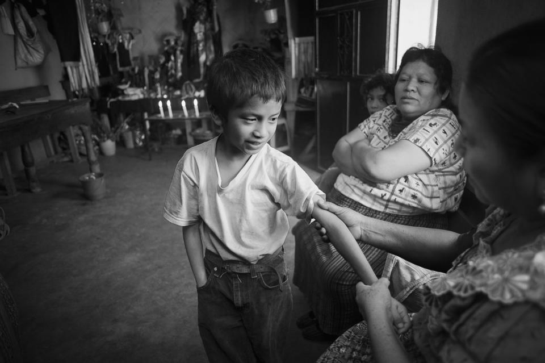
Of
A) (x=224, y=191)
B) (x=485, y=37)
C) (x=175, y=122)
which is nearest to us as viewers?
(x=224, y=191)

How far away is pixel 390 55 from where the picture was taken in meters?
3.12

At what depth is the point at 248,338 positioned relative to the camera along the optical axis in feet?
4.68

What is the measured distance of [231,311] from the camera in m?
1.36

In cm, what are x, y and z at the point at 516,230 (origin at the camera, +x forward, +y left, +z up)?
(77, -52, -10)

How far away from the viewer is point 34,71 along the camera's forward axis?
5.87 meters

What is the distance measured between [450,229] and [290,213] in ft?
3.47

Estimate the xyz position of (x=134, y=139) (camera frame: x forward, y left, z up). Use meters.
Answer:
(6.59, 2.52, 0.77)

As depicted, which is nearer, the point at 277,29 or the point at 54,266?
the point at 54,266

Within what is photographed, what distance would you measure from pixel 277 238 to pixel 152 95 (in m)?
5.47

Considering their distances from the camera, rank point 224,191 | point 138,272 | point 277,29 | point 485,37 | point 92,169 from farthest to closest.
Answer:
point 277,29 → point 92,169 → point 138,272 → point 485,37 → point 224,191

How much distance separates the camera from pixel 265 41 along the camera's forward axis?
6219 millimetres

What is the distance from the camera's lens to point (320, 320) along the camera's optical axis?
1.86 metres

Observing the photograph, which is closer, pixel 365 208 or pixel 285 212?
pixel 285 212

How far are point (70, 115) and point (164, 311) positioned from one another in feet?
9.51

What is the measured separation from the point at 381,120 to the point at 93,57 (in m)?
5.41

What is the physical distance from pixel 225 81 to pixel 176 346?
1566mm

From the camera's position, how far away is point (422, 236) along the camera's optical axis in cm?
129

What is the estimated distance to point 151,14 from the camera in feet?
22.1

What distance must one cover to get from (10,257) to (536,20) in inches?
145

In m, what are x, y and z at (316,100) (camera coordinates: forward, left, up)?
(4.35, -0.53, 0.98)

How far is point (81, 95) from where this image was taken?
245 inches
